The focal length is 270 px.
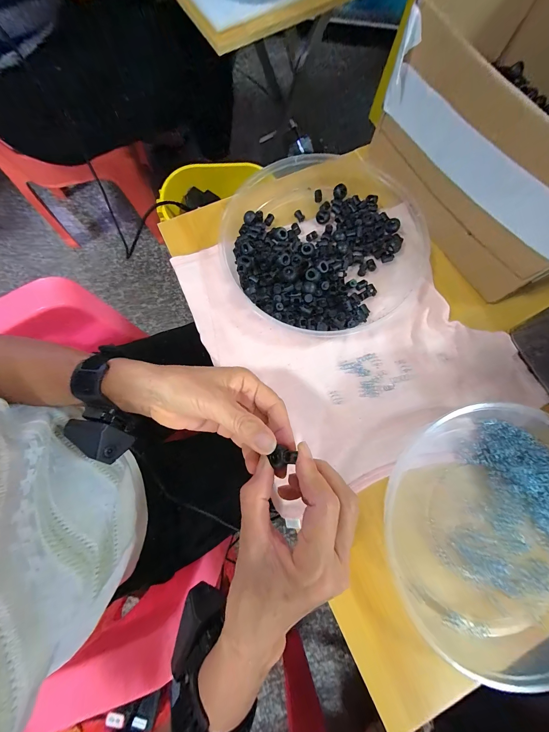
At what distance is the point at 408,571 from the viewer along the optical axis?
260 mm

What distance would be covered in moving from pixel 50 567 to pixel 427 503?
0.338m

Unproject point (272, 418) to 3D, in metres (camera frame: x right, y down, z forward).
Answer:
(-0.002, 0.044, 0.223)

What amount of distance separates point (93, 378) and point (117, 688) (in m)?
0.315

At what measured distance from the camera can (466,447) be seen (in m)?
0.286

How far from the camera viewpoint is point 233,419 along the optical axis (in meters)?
0.204

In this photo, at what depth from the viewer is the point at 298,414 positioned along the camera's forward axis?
29.6cm

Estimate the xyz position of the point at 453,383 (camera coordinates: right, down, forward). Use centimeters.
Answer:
(20.7, 2.0, 30.8)

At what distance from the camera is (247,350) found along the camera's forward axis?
0.311 meters

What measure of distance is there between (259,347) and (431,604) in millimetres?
305

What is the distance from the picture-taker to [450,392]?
306 mm

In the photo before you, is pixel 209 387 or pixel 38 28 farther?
pixel 38 28

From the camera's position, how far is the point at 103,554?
10.84 inches

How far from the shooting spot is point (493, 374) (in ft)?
1.015

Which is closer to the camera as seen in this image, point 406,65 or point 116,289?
point 406,65

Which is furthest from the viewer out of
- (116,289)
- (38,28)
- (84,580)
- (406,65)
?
(116,289)

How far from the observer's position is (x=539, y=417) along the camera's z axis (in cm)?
26.5

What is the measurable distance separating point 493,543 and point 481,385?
161mm

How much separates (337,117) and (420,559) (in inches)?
45.89

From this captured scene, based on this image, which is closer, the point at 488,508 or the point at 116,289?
the point at 488,508

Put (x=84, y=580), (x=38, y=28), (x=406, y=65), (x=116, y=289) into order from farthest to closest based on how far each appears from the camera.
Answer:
(x=116, y=289), (x=38, y=28), (x=406, y=65), (x=84, y=580)

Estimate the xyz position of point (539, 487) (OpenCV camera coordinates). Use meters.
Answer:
(0.271, 0.124, 0.272)

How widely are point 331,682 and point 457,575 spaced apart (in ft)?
2.465
